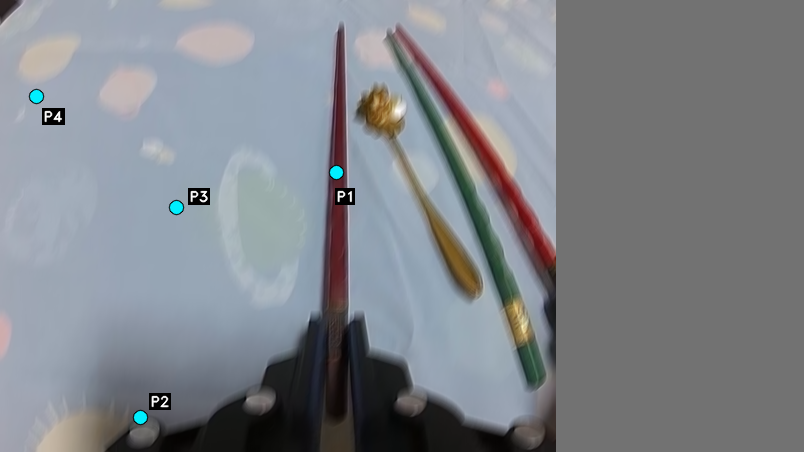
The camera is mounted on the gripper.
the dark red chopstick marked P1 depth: 17.1 centimetres
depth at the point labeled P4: 19.1 centimetres
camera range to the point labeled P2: 11.5 centimetres
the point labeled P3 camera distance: 15.8 centimetres
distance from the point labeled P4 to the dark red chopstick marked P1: 18.8 centimetres
